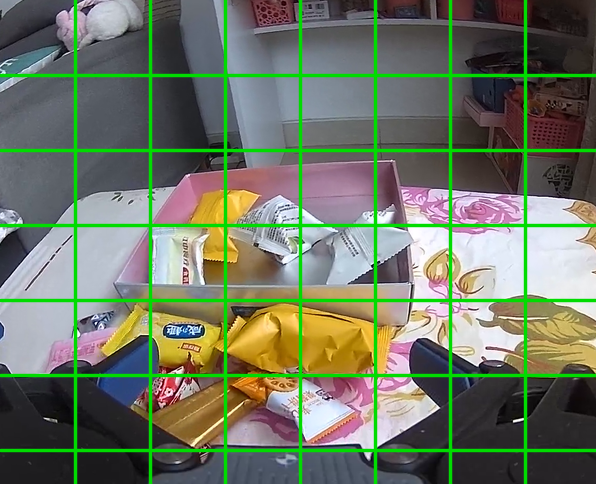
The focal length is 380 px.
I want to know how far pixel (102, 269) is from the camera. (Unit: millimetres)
Around 404 millimeters.

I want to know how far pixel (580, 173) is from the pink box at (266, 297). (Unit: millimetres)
Around 836 millimeters.

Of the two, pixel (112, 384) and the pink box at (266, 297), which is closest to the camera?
Pixel (112, 384).

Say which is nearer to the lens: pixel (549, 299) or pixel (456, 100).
Pixel (549, 299).

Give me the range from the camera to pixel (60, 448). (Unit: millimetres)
Around 48 millimeters.

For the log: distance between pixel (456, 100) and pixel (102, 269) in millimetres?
Around 1164 millimeters.

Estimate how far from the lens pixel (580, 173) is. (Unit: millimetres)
Around 720 millimeters.

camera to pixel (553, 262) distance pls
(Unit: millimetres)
Around 322 millimeters.

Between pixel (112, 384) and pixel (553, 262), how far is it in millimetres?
Around 380 millimeters.

